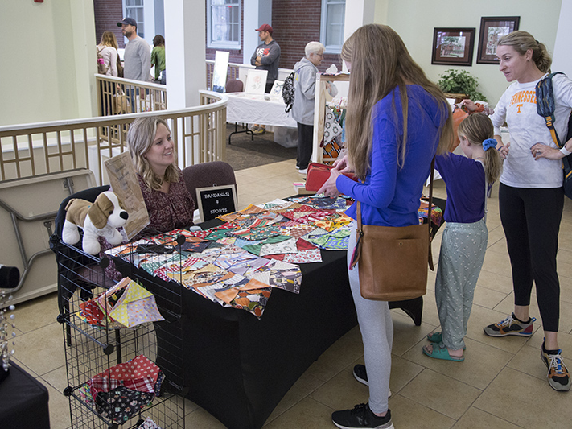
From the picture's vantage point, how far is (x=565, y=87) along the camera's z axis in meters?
2.50

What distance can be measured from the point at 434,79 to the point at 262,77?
3.12 m

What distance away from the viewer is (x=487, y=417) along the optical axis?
2379mm

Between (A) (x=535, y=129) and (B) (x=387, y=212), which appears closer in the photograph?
(B) (x=387, y=212)

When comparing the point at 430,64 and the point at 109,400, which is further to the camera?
the point at 430,64

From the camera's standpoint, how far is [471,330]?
316cm

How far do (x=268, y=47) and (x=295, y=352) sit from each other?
7556 mm

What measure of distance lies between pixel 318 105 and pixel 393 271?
146 inches

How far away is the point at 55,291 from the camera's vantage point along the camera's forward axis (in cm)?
339

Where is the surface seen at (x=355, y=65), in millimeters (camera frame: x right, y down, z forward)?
(239, -508, 1777)

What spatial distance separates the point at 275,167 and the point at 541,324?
4549 millimetres

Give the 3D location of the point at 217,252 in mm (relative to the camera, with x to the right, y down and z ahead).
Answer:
(-289, 160, 2191)

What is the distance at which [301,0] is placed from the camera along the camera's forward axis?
11520 mm

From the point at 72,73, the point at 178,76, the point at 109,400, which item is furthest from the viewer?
the point at 72,73

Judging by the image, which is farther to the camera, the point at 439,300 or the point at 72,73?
the point at 72,73

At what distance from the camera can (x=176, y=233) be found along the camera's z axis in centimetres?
236

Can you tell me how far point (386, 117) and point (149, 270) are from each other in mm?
1058

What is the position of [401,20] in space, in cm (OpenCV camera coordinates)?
(208, -350, 940)

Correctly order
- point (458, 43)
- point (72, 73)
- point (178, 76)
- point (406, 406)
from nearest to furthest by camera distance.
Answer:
point (406, 406)
point (178, 76)
point (72, 73)
point (458, 43)

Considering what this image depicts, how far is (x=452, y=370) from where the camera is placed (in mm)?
2739

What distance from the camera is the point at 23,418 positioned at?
3.91ft

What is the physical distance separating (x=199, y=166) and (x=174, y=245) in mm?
1070

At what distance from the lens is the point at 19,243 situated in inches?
124
